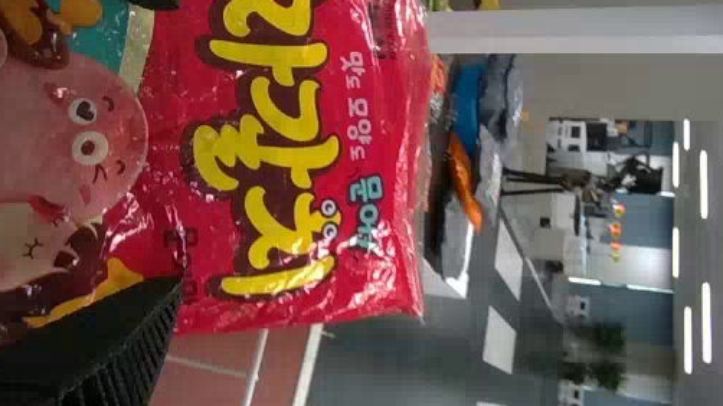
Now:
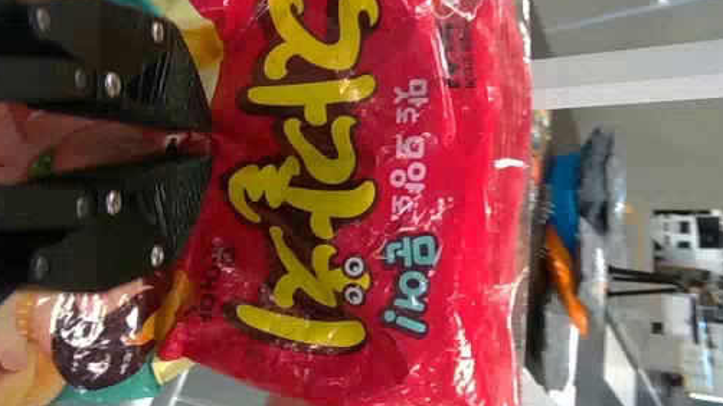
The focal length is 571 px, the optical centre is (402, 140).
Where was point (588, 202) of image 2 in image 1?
[489, 110]
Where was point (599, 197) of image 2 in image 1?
[499, 106]
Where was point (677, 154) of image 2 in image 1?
[572, 67]
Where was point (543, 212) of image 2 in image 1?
[447, 119]
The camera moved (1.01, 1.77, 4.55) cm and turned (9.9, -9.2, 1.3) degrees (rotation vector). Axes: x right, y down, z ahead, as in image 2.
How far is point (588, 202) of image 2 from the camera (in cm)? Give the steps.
Match in image 1: (489, 110)
Lens distortion: small
With the camera's turn undone = (489, 110) rotated by (-9.9, 9.2, -1.3) degrees = (587, 207)
Shift in y = 207 - 202 = 5 px, too small to triangulate
Estimated depth ≈ 132.1 cm
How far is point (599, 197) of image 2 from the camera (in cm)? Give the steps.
Match in image 1: (499, 106)
Lens distortion: small
With the camera's turn undone = (499, 106) rotated by (-9.9, 9.2, -1.3) degrees = (598, 202)
Shift in y = 202 - 197 = 5 px, too small to triangulate
Estimated depth ≈ 134.0 cm
